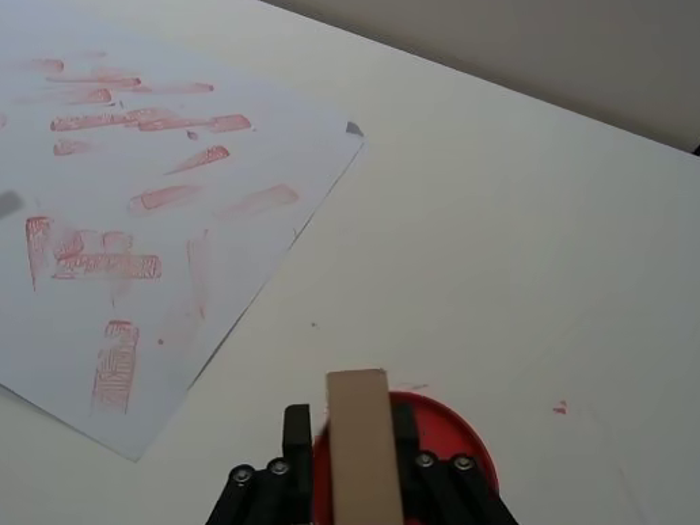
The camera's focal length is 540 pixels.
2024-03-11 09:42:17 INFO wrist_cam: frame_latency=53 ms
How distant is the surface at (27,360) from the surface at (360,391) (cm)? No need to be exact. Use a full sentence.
Measured point to point, the surface at (360,391) and the surface at (27,360) are 12 cm apart.
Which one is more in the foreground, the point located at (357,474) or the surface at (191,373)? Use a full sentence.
From the camera's viewpoint, the closer of the point located at (357,474) and the surface at (191,373) is the point located at (357,474).
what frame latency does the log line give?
53 ms
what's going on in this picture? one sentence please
a black gripper holds a tan block over a round red object on a white surface, next to a sheet of white paper covered in red smudges and prints.
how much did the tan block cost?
can't tell from a photo
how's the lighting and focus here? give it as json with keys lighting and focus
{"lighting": "dim and fairly even", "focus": "a bit soft"}
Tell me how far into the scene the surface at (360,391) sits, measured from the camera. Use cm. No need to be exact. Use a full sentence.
Measured from the camera, the surface at (360,391) is 15 cm away.
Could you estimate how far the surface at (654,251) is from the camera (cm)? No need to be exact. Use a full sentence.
The range from the camera to the surface at (654,251) is 29 cm.
